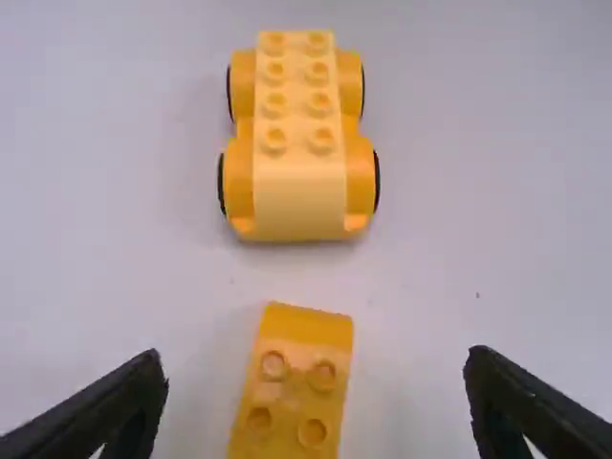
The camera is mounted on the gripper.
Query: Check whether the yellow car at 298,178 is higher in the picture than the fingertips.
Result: Yes.
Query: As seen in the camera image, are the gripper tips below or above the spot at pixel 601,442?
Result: Above.
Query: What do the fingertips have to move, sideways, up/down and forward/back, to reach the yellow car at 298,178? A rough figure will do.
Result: 0.01 meters left, 0.03 meters up, 0.05 meters forward.
